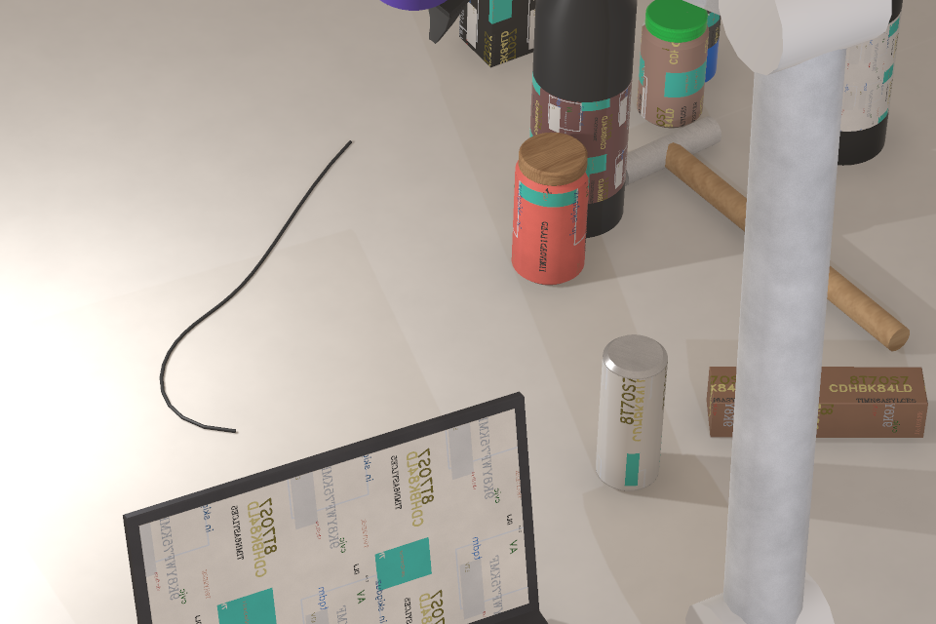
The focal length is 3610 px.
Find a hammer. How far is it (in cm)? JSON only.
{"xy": [732, 207], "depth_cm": 325.1}
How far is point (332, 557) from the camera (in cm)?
276.7
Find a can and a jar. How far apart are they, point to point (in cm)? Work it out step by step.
Can: pixel (631, 411), depth ≈ 293.8 cm
Jar: pixel (673, 63), depth ≈ 331.4 cm
Difference in the image plane ≈ 31.4 cm
Depth difference = 331.4 − 293.8 = 37.6 cm
Total distance = √(difference in the image plane² + depth difference²) = √(31.4² + 37.6²) = 49.0 cm
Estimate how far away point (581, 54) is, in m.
3.110
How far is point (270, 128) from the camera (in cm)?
335.7
